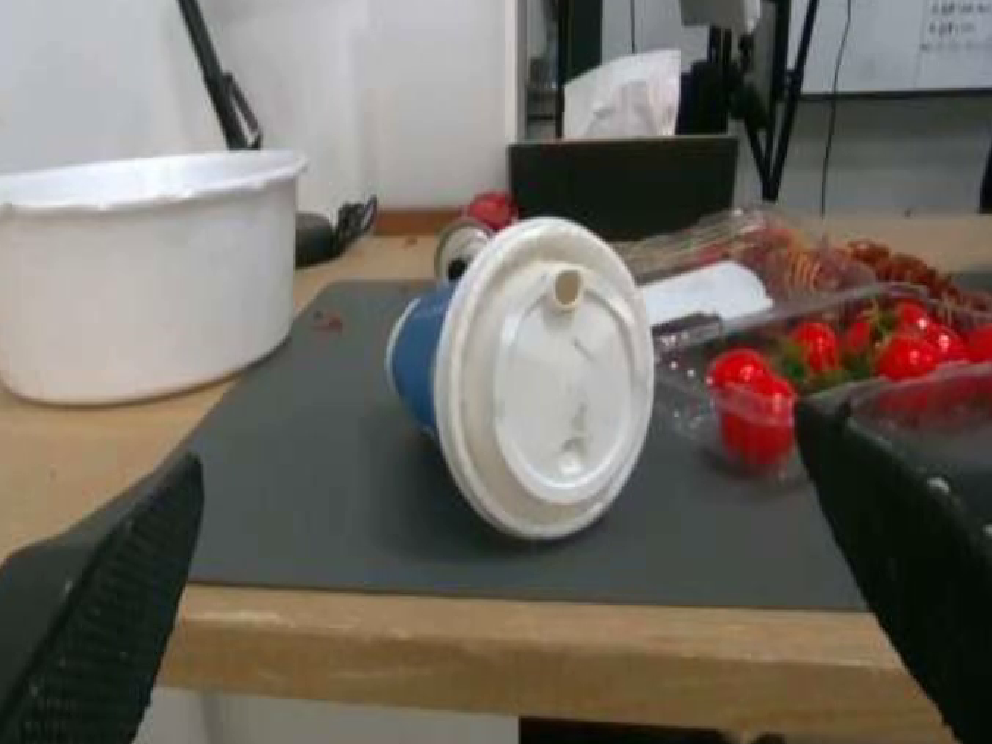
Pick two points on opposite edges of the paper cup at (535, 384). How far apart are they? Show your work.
Real size ≈ 8.8 cm
Opposite edges: (439, 445), (647, 315)
Size in the image = √((647 − 439)² + (445 − 315)²) = 245 px
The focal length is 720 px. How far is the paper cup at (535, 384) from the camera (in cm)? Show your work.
Distance = focal length × real size / size in the image = 720 × 8.8 / 245 = 25.9 cm
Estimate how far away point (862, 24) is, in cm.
234.9
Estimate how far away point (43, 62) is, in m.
0.873
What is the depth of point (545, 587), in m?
0.248
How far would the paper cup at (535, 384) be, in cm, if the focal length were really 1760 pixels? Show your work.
Distance = focal length × real size / size in the image = 1760 × 8.8 / 245 = 63.2 cm
